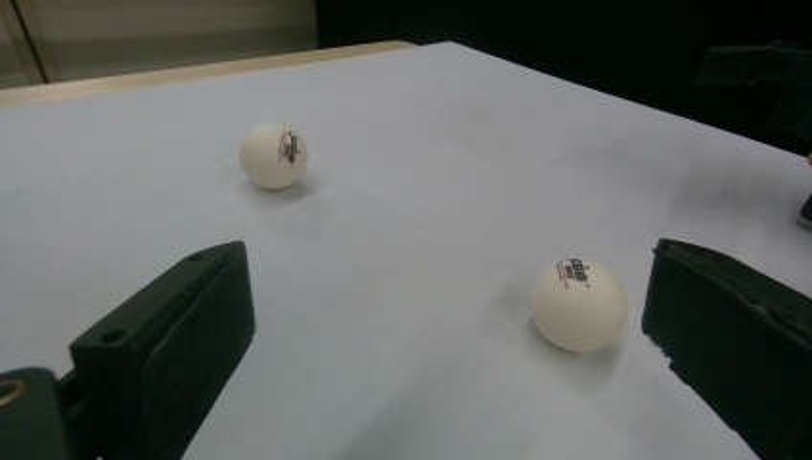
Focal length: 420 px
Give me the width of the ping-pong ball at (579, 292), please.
approximately 3.6 cm
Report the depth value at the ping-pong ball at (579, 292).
approximately 16.5 cm
